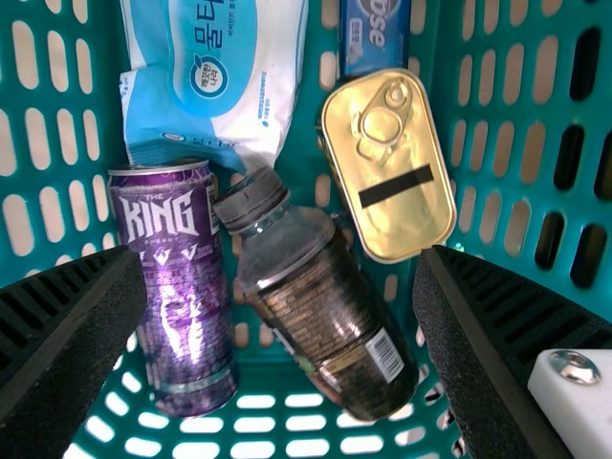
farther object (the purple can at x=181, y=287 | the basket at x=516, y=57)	the purple can
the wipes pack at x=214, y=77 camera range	7.2in
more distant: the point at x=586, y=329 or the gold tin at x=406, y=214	the gold tin at x=406, y=214
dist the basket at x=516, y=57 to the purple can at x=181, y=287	7.8in
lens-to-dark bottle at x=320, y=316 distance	7.7in
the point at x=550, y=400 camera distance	2.4in
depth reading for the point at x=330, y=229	7.9in
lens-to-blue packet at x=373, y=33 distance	8.0in
